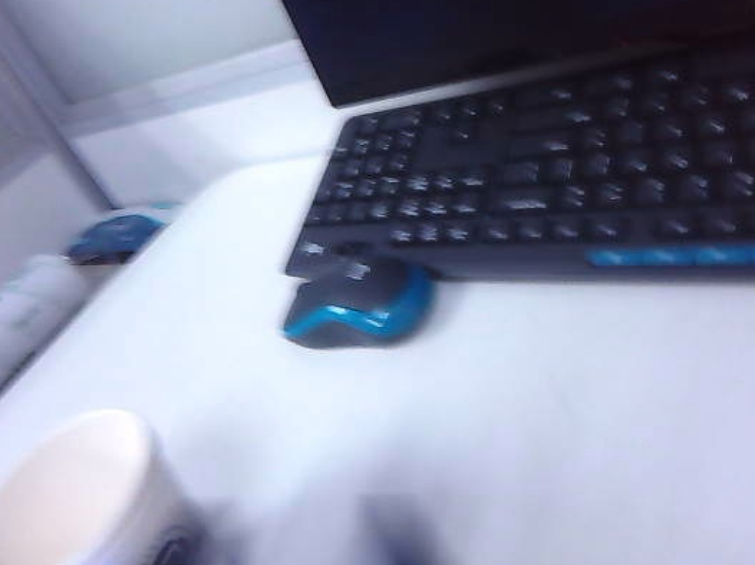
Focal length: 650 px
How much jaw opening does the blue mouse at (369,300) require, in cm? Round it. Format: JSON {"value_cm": 5}
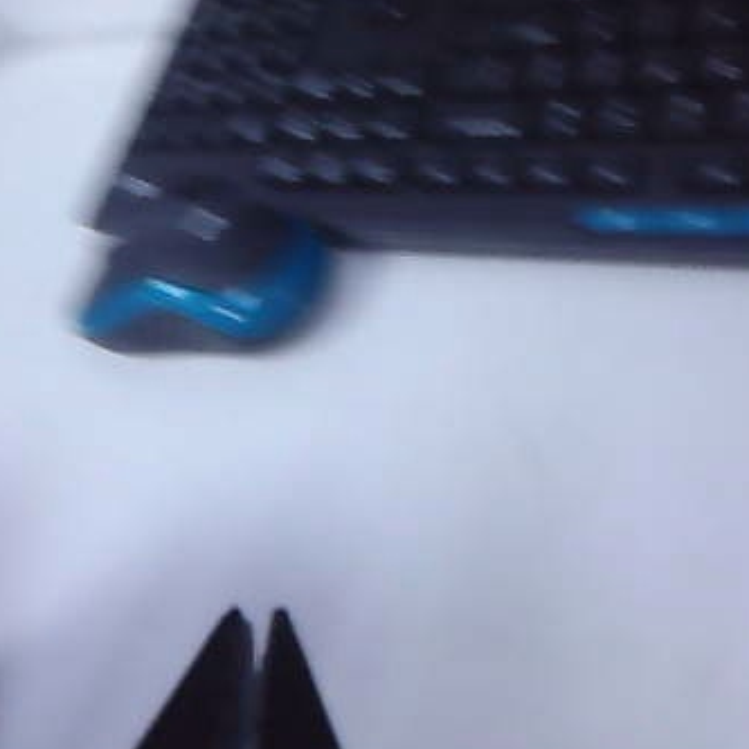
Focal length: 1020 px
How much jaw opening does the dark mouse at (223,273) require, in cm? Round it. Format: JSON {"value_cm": 5}
